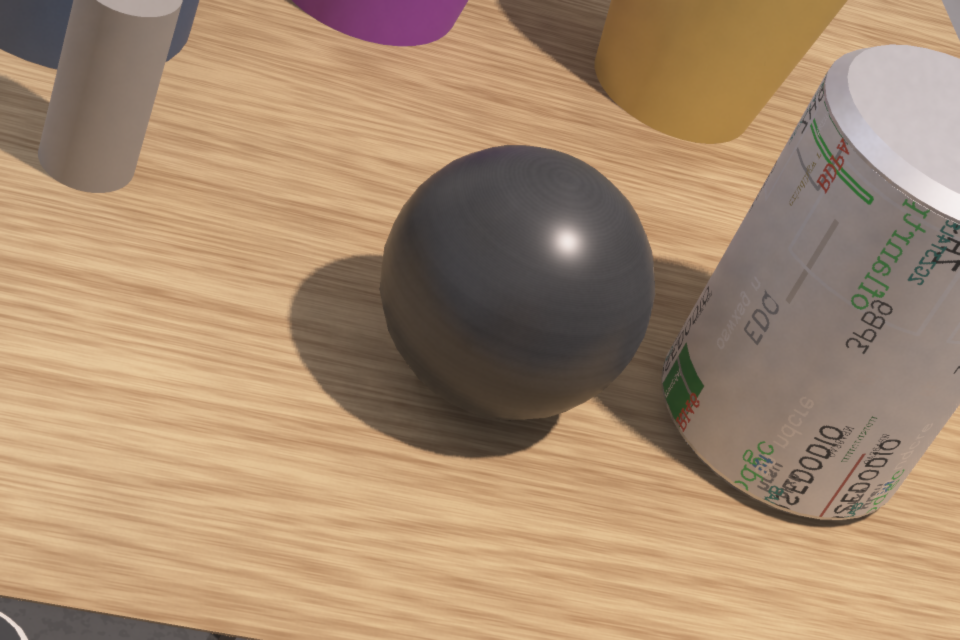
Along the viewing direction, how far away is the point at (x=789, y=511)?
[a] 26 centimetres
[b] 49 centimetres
[b]
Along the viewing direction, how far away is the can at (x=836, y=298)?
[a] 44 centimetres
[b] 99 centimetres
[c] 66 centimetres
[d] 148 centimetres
[a]
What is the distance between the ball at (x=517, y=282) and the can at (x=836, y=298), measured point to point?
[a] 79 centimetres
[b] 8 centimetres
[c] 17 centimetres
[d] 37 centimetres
[b]
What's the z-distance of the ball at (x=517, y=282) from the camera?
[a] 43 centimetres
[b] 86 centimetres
[a]
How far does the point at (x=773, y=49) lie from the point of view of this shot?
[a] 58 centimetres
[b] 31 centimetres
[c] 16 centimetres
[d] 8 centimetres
[a]
